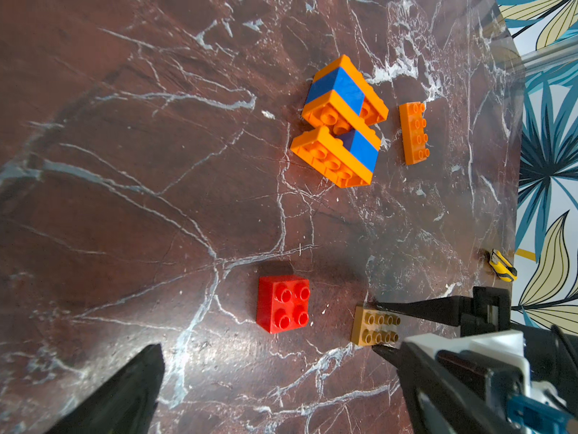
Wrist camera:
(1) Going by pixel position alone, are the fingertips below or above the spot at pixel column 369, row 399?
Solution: In the photo, the fingertips are above the spot at pixel column 369, row 399.
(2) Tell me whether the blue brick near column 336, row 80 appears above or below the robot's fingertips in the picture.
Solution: The blue brick near column 336, row 80 appears above the robot's fingertips in the picture.
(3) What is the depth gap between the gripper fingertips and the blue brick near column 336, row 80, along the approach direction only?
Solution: Looks like 5.3 in.
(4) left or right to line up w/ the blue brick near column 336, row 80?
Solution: Right!
